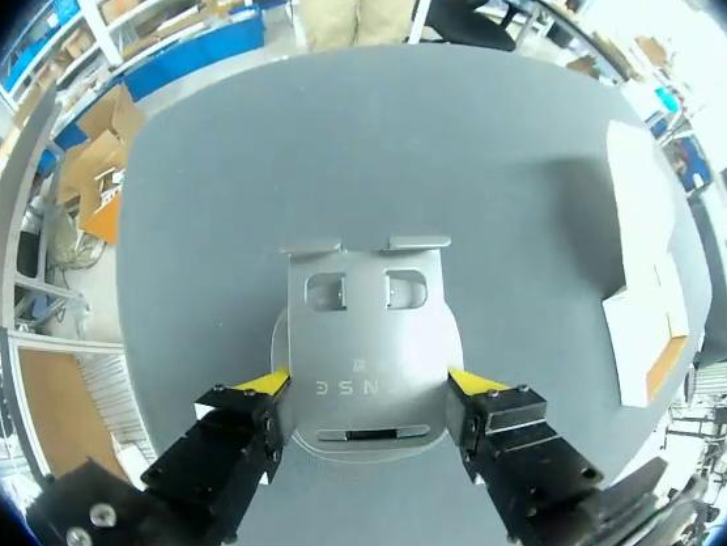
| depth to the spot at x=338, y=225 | 0.228 metres |
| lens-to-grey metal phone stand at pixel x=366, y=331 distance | 0.103 metres |
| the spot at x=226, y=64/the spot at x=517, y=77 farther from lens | the spot at x=226, y=64 |
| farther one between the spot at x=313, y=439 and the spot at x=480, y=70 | the spot at x=480, y=70 |
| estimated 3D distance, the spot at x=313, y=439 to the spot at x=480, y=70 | 0.475 metres |
